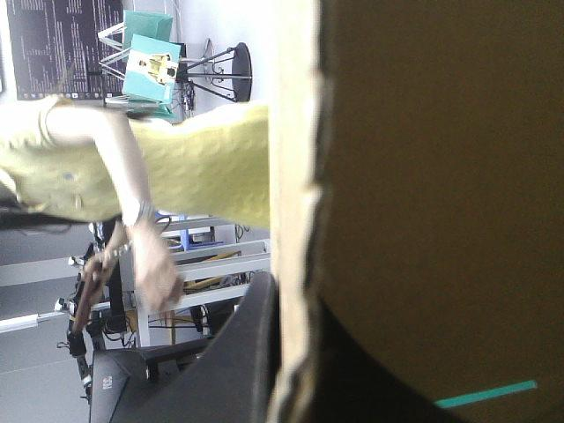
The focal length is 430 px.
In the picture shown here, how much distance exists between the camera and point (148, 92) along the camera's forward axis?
3.31 m

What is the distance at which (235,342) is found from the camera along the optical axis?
0.08 m

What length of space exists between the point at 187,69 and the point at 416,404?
405.7 cm

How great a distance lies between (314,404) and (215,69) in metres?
4.12

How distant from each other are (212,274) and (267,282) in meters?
1.92

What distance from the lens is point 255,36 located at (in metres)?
3.21

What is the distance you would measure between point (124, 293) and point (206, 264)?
0.37m

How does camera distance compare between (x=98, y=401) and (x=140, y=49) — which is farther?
(x=140, y=49)

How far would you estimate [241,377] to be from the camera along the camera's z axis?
0.07 meters

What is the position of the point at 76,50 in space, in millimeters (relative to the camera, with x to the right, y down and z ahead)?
(-2293, -1581, 4995)

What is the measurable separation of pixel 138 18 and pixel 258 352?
3.69m

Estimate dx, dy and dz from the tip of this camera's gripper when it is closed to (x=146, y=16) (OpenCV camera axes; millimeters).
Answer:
(-1010, -1362, 3245)

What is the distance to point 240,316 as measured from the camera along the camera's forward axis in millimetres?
91

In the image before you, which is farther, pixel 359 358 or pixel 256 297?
pixel 256 297

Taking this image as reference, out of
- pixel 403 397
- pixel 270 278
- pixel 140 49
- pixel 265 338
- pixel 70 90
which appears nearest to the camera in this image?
pixel 403 397

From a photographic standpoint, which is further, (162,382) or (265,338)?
(162,382)

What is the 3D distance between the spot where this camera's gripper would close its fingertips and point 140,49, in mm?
3501

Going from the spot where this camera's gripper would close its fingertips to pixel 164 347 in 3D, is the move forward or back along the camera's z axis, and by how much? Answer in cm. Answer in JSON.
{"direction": "forward", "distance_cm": 138.0}

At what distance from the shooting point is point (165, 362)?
1475 mm

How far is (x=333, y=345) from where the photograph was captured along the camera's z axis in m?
0.08

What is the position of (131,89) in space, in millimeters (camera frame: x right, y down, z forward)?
(-1097, -752, 3279)

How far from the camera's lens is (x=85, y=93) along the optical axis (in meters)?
5.03

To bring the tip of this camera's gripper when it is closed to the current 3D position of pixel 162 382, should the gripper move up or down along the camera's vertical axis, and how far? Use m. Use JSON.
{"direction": "down", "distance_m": 0.577}

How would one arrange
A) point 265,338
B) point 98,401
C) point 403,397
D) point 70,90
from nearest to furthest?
point 403,397
point 265,338
point 98,401
point 70,90

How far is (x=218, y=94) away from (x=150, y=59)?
30.15 inches

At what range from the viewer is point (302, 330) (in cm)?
8.6

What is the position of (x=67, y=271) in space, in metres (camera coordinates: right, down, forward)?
(-2.333, 0.910, 4.864)
